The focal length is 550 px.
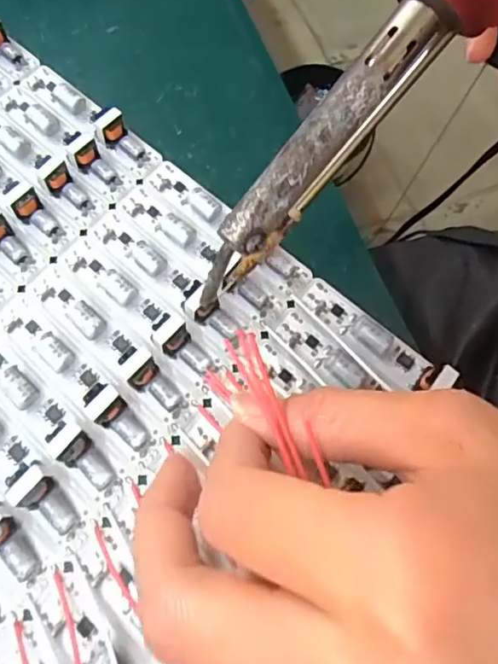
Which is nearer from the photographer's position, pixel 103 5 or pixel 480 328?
pixel 103 5

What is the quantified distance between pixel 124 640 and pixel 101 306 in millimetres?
96

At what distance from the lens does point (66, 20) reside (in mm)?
232

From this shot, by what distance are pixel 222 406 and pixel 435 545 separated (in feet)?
0.298

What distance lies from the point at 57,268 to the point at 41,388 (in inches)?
1.67

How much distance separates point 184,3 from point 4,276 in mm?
159

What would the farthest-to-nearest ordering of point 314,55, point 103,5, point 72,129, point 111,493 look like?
point 314,55
point 103,5
point 72,129
point 111,493

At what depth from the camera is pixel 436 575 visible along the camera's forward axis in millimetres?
105

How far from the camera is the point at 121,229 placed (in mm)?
201

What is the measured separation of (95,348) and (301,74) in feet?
2.881

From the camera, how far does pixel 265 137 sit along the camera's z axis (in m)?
0.224

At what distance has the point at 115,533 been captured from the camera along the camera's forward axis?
0.177 m

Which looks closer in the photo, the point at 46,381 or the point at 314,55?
the point at 46,381

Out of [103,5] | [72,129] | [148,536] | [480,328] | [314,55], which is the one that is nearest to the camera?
[148,536]

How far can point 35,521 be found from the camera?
0.566 ft

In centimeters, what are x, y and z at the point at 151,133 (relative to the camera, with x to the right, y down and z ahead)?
(-4.2, -8.4, 21.6)

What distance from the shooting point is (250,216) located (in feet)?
0.504

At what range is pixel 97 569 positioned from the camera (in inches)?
6.82

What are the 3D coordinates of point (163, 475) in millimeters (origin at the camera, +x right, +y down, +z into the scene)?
(-24, 36, 158)

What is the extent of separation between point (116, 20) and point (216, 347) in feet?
0.546

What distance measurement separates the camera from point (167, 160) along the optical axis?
212mm

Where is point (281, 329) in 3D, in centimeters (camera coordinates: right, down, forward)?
(1.0, -0.3, 19.7)

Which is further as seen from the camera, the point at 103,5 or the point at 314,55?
the point at 314,55
